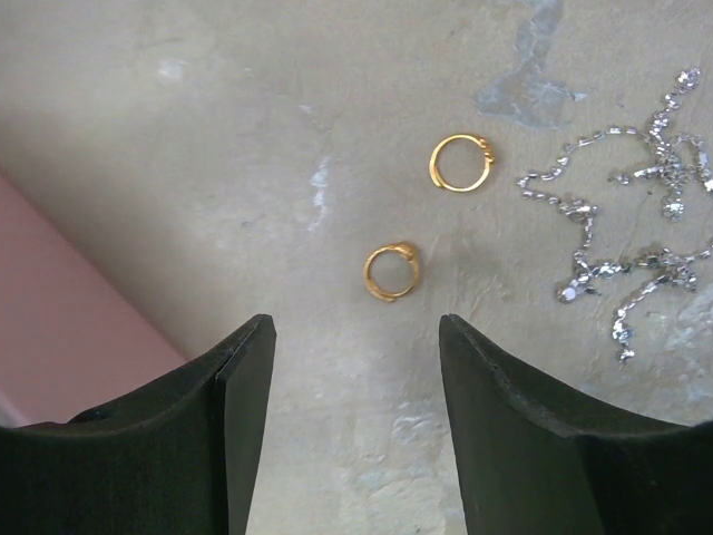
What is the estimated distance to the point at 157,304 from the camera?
0.22 metres

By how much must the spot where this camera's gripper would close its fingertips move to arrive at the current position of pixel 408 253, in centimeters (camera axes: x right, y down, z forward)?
(2.0, -2.3, 3.9)

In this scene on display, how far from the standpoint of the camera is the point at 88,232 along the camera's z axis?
219 mm

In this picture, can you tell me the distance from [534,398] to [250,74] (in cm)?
16.4

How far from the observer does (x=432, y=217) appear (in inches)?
7.36

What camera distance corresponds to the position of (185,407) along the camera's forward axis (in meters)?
0.08

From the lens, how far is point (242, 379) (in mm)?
107

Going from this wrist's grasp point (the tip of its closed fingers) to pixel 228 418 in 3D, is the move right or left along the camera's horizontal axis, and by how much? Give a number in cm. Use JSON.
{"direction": "left", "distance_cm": 2.5}

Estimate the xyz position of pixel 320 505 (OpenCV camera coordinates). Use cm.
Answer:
(-1.6, 10.9, 21.8)

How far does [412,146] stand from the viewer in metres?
0.18

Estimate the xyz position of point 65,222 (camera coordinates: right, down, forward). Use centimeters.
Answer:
(-13.2, -2.1, 22.0)

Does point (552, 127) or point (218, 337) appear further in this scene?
point (218, 337)

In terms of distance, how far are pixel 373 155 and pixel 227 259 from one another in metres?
0.08

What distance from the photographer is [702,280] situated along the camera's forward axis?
17.1cm

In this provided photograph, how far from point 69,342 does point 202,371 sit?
4.31 inches

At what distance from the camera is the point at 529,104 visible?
0.17 m

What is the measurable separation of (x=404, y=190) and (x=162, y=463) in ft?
0.47

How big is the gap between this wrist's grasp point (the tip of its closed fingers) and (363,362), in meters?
0.06

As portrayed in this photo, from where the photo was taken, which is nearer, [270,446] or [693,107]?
[693,107]

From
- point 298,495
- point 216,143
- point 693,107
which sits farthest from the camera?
point 298,495

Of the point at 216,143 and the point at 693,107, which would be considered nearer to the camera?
the point at 693,107

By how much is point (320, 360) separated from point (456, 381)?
93 millimetres

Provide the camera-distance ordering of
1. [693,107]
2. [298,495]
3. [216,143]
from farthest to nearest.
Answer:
[298,495] → [216,143] → [693,107]

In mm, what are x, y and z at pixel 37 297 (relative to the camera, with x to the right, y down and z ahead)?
(-120, 11, 182)

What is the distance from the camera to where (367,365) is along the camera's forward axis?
203 millimetres

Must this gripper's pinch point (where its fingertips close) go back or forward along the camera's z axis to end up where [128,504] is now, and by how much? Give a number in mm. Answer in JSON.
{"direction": "back", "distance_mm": 91}

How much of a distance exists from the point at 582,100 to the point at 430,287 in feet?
0.28
